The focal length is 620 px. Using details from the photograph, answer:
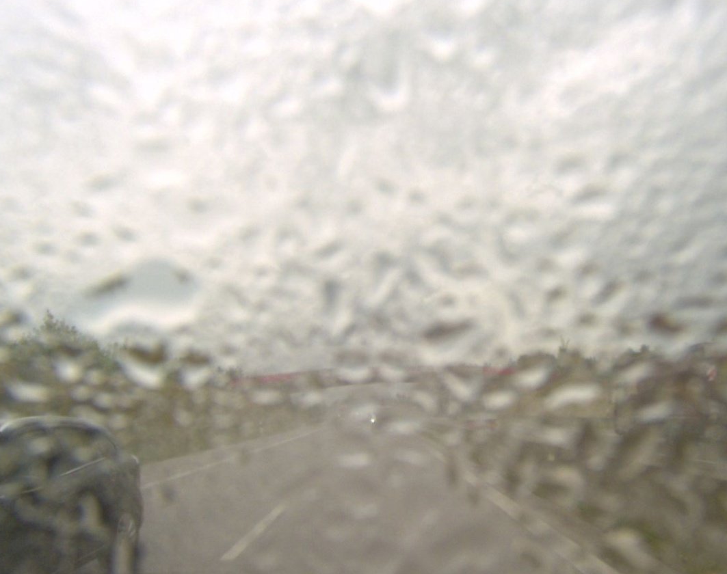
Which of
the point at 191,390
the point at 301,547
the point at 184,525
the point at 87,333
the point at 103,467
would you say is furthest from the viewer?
the point at 191,390

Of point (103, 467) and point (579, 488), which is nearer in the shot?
point (103, 467)

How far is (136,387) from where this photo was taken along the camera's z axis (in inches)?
1694

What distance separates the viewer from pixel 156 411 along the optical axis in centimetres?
4063

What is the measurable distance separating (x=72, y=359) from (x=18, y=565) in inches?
1507

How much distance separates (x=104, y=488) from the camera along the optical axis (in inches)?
223

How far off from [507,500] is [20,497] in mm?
8067

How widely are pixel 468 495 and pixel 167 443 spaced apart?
87.2 feet

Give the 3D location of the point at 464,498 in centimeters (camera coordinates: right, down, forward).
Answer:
(183, 377, 1061)

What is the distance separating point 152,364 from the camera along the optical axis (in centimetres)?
6119

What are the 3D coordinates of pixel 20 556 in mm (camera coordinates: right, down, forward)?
(-2444, 1900, 4198)

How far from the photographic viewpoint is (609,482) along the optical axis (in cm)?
791

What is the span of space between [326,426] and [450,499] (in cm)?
712

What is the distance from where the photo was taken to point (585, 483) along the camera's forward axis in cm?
889

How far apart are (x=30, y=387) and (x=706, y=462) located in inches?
1104

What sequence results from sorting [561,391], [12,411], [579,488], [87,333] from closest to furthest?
[579,488], [12,411], [87,333], [561,391]

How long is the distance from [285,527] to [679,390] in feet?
53.3

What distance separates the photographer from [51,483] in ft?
17.2

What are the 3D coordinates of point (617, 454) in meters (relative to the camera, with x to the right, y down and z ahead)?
(8.40, 5.46, 19.58)

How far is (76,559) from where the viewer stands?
4779 millimetres

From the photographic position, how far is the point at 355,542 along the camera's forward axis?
731cm

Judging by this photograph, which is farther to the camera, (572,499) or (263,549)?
(572,499)

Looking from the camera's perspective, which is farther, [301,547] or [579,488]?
[579,488]
